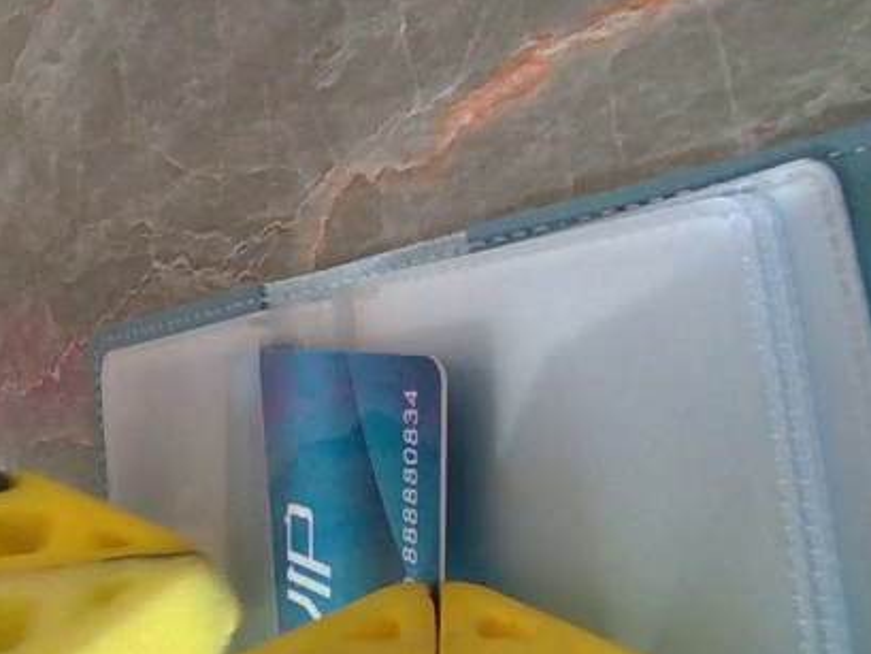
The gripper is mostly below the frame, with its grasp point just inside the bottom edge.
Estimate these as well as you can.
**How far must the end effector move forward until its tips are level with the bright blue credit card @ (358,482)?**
0.6 inches.

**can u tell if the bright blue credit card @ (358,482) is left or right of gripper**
Left.

